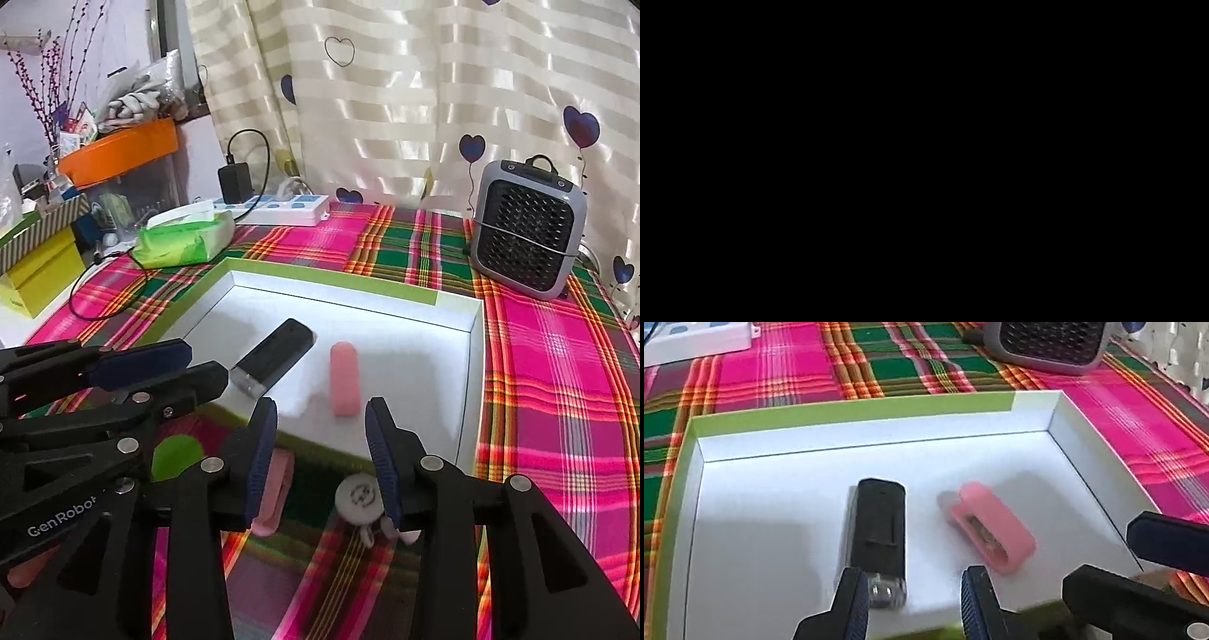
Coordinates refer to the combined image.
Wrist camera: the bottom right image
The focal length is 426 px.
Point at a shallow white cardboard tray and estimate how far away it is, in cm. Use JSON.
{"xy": [693, 444], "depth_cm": 22.4}
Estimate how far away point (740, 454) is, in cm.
24.5
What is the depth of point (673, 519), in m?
0.176
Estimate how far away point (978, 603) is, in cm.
10.0
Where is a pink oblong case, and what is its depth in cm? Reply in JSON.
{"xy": [994, 527], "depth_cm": 19.9}
